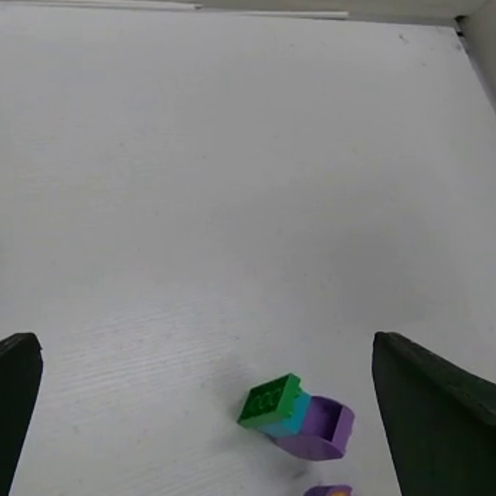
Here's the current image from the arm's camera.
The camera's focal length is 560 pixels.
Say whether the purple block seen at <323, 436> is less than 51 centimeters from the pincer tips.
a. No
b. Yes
b. Yes
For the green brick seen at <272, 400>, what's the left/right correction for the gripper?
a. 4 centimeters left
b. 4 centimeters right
b. 4 centimeters right
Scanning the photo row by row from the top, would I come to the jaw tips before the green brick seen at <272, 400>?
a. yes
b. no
a. yes
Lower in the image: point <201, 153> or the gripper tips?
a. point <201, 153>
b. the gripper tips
b. the gripper tips
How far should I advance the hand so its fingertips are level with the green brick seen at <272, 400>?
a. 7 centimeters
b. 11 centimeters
b. 11 centimeters
